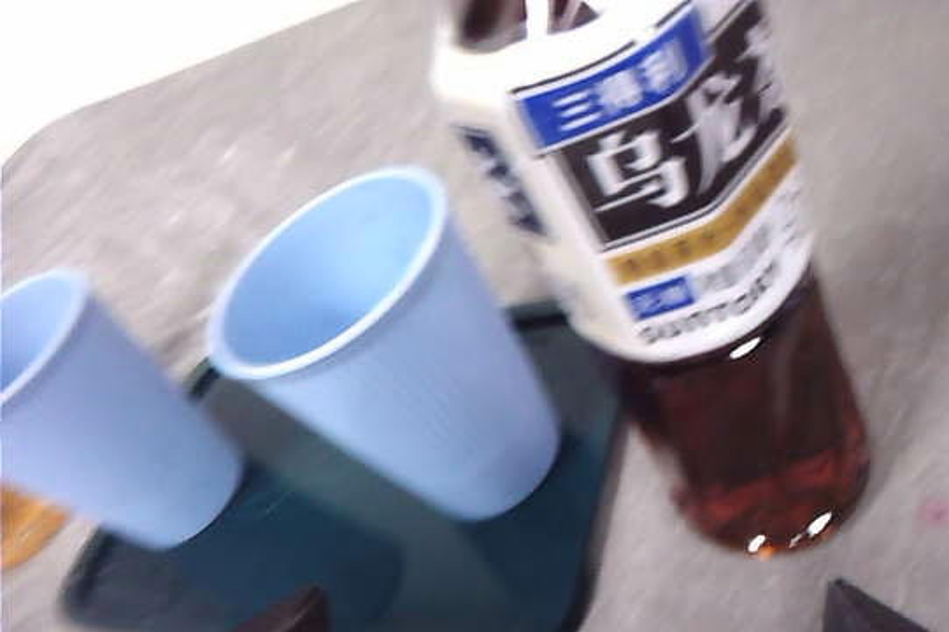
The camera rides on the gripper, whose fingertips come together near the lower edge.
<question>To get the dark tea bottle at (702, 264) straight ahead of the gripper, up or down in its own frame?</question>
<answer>Up</answer>
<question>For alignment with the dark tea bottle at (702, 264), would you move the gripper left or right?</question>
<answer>Right</answer>
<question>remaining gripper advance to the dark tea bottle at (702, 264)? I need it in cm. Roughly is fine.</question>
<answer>5 cm</answer>
